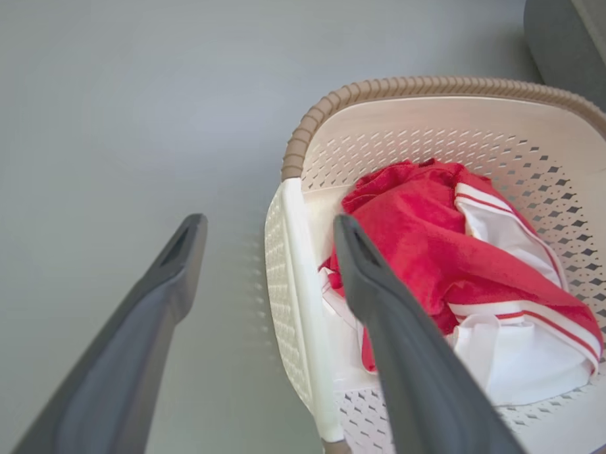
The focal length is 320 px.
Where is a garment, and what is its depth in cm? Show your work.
Location: (468, 255)
Edges: (396, 163), (571, 389)
Apparent size = √((571 − 396)² + (389 − 163)²) = 286 px
Real size ≈ 18.2 cm
Depth = focal length × real size ÷ apparent size = 320 × 18.2 ÷ 286 = 20.4 cm
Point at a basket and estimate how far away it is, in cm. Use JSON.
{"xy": [520, 130], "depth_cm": 23.3}
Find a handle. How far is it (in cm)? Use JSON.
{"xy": [441, 415], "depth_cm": 5.3}
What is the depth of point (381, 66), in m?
0.330
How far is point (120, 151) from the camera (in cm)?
28.1
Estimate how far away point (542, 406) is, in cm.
18.2
